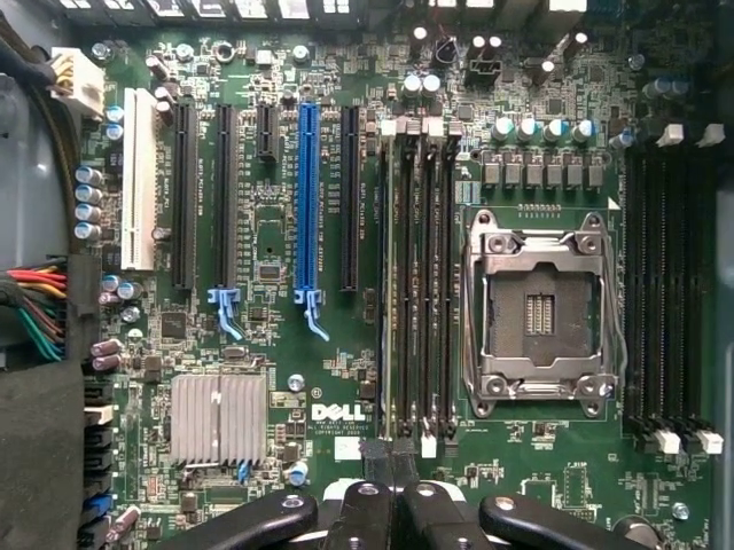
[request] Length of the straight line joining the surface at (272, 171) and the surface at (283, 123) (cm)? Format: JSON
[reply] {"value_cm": 2.5}
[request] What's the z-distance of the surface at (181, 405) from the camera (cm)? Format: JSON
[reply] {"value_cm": 21.4}
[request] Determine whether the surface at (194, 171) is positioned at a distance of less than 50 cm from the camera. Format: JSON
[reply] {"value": true}
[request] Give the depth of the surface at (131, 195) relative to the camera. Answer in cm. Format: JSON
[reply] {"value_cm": 21.2}
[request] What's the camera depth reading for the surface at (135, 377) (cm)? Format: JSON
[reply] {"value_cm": 22.5}
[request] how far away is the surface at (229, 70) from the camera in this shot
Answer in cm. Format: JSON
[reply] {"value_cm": 22.7}
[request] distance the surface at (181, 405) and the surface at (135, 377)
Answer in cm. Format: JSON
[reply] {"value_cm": 3.2}
